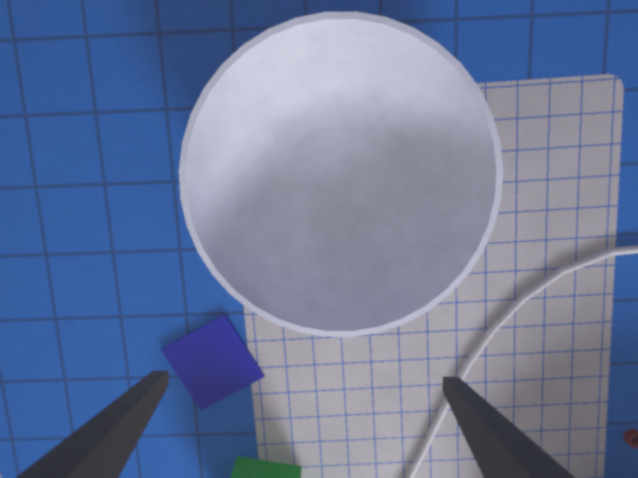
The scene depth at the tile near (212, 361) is 271mm.
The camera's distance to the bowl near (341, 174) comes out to 249mm.
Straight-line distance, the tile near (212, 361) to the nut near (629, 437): 260mm.
